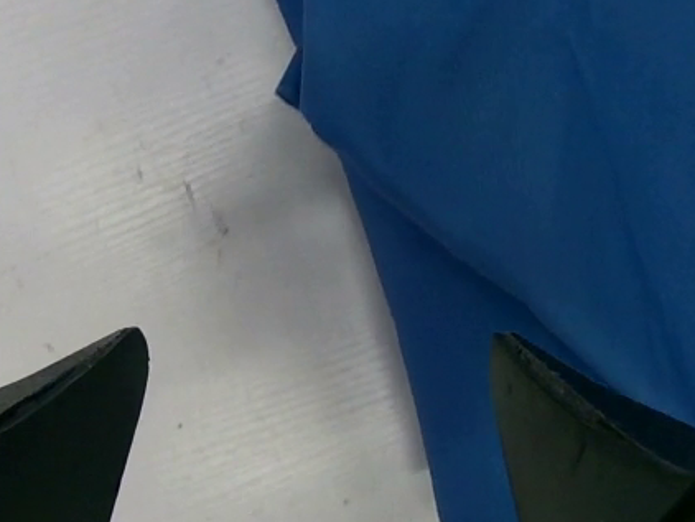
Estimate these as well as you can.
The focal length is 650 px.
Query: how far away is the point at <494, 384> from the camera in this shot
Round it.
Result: 15 centimeters
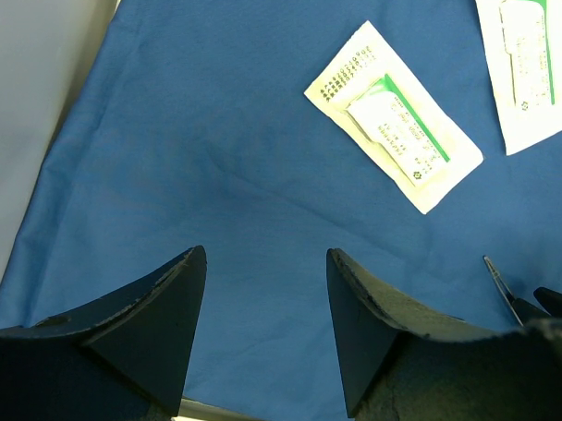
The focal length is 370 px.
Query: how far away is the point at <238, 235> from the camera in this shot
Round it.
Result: 26 centimeters
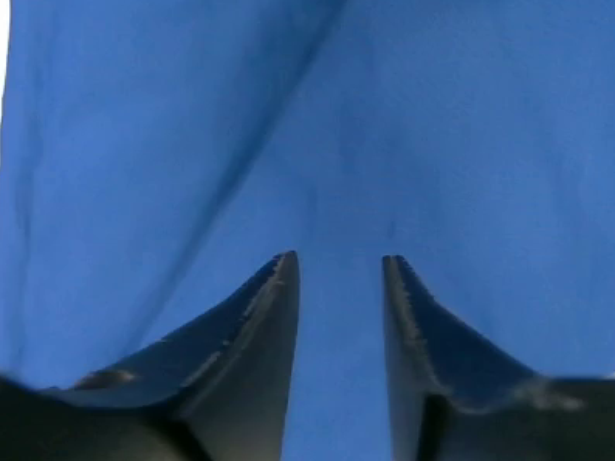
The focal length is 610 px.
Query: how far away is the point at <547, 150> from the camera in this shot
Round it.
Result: 24 centimeters
